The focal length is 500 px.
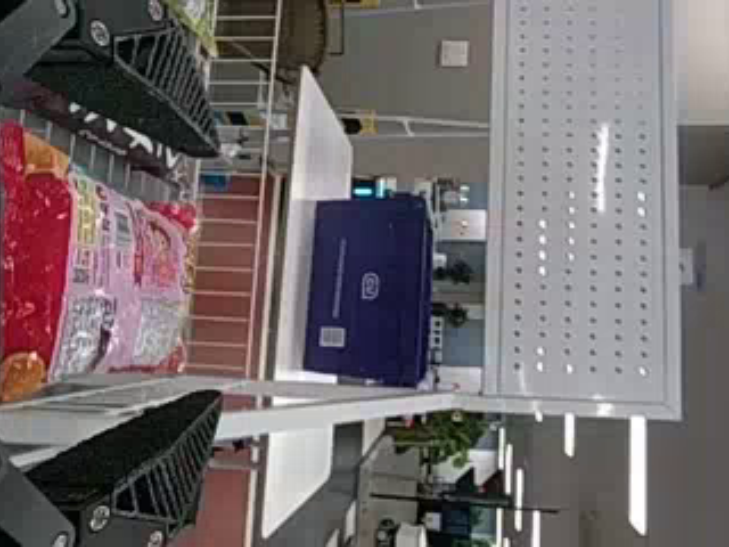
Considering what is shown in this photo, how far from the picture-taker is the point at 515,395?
0.47m

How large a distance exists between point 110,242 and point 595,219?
0.42m

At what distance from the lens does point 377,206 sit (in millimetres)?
1431

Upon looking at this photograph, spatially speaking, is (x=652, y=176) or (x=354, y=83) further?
(x=354, y=83)

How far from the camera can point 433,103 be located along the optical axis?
2295mm

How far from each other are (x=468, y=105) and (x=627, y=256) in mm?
1965

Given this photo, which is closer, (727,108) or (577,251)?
(577,251)

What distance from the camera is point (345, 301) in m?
1.41

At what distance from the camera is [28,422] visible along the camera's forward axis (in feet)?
0.88

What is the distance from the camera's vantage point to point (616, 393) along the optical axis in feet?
1.47

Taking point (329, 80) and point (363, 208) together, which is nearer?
point (363, 208)

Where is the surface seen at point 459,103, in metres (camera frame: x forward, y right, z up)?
(2.267, 0.443, 0.791)

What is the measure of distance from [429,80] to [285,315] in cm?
153.8

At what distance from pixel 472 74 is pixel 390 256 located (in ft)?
4.33

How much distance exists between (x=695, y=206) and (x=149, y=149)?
3.32m

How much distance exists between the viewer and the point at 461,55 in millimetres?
2293

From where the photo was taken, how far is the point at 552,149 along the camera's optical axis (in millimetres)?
483

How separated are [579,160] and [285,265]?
900mm

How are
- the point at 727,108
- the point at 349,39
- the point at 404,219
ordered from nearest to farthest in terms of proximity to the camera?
the point at 404,219
the point at 727,108
the point at 349,39

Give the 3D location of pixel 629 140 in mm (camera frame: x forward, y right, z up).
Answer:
(472, 267, 134)

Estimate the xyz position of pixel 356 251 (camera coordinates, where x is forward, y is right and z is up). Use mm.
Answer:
(1427, -19, 62)

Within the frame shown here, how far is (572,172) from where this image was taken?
0.48 meters

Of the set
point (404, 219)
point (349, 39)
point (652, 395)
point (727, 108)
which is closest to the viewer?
point (652, 395)
